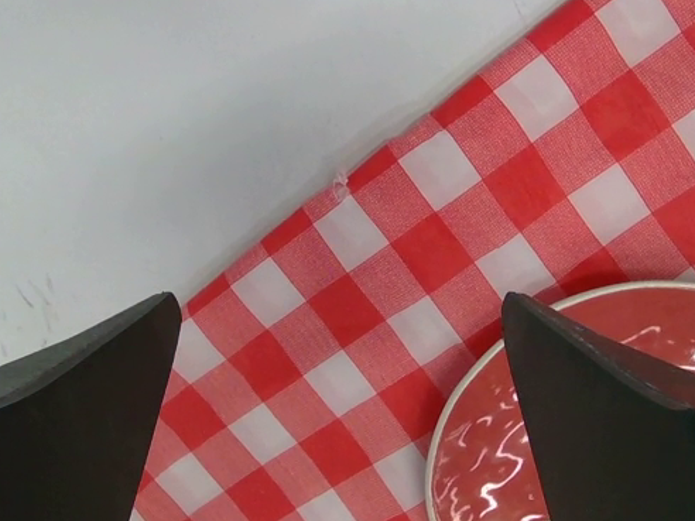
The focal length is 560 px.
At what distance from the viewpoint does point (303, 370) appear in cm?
30.9

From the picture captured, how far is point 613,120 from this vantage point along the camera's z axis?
10.32 inches

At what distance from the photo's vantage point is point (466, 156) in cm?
26.8

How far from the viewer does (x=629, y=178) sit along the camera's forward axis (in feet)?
0.875

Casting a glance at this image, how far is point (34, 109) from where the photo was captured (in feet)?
1.036

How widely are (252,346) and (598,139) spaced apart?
208mm

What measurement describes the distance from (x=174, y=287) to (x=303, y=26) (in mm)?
162

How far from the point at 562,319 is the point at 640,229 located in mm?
181

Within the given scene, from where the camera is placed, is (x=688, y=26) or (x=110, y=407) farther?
(x=688, y=26)

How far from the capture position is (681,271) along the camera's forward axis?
10.71 inches

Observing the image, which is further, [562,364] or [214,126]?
[214,126]

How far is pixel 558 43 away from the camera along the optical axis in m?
0.258

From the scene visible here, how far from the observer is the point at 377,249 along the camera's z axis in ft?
0.942

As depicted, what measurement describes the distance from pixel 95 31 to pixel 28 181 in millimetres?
97

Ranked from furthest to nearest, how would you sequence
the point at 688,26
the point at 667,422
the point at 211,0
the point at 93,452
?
the point at 211,0 → the point at 688,26 → the point at 93,452 → the point at 667,422

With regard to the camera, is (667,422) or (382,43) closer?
(667,422)

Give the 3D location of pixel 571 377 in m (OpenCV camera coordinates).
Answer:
(0.042, 0.022, 0.105)

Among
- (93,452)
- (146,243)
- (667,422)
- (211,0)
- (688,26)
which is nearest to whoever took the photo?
(667,422)

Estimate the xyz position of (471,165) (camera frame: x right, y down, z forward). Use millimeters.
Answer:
(60, -46, 269)

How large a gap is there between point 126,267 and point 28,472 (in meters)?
0.258

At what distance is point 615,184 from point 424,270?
0.333 ft

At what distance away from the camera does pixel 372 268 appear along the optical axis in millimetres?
290

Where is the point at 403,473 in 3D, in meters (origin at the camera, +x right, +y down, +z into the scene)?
(0.031, 0.118, 0.311)
